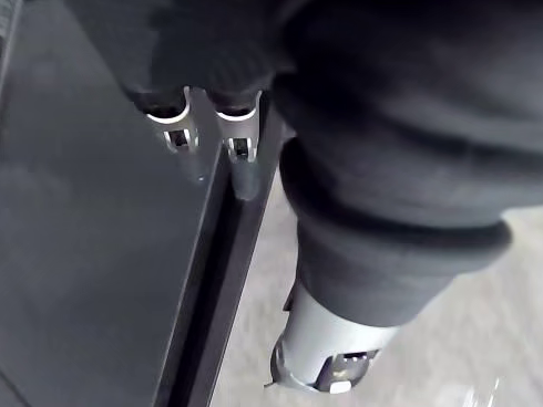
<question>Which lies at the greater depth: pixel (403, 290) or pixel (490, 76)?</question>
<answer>Pixel (403, 290).</answer>
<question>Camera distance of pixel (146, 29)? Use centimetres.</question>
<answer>7.8 cm.</answer>
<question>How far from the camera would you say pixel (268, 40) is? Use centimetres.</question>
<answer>6.7 cm.</answer>
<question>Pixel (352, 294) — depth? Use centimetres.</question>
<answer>7.2 cm.</answer>
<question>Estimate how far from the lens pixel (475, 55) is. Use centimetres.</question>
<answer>4.5 cm.</answer>
